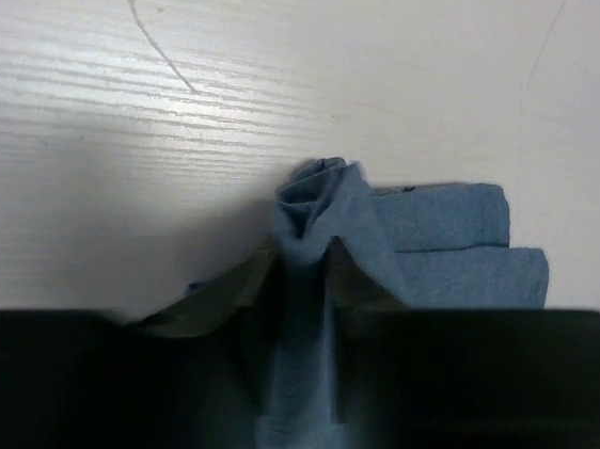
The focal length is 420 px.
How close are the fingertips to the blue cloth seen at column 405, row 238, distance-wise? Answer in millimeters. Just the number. 68
